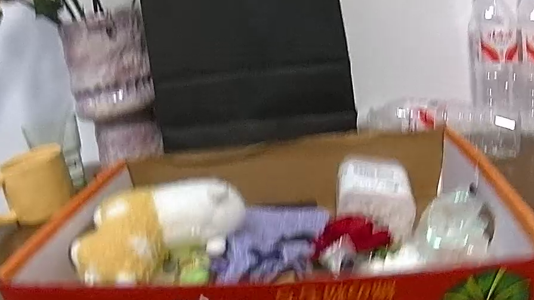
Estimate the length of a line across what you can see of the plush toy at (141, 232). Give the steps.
Real size ≈ 13.3 cm
Edges: (71, 259), (241, 196)
Apparent size = √((241 − 71)² + (259 − 196)²) = 181 px
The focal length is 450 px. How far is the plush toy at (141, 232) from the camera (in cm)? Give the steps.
Depth = focal length × real size ÷ apparent size = 450 × 13.3 ÷ 181 = 33.1 cm
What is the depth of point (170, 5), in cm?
51.8
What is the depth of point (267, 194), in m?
0.434
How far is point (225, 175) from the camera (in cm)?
43.6
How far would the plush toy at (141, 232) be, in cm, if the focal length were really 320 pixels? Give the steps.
Depth = focal length × real size ÷ apparent size = 320 × 13.3 ÷ 181 = 23.5 cm
